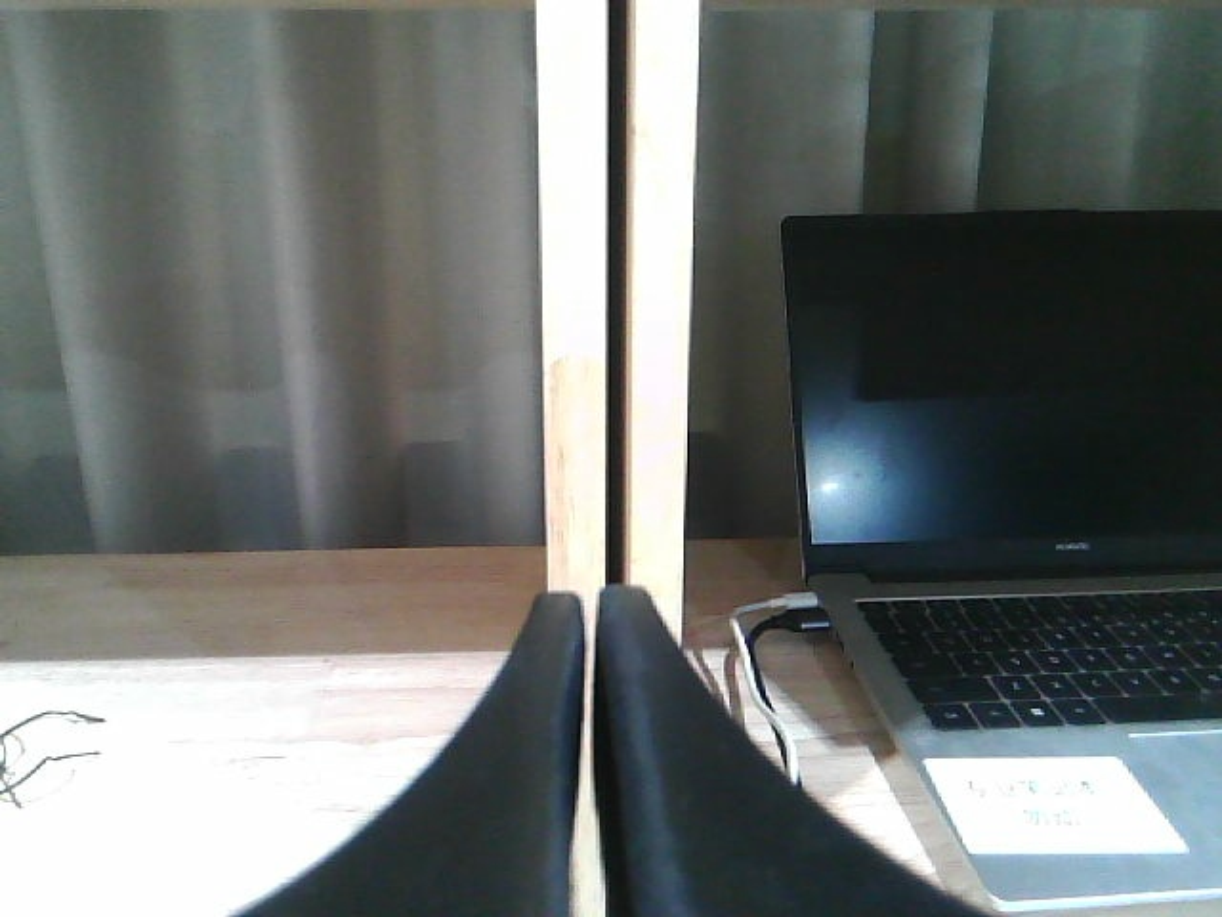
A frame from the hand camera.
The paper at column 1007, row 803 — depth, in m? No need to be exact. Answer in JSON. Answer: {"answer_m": 0.36}
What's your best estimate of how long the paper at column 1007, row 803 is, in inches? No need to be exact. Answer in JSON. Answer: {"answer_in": 3}
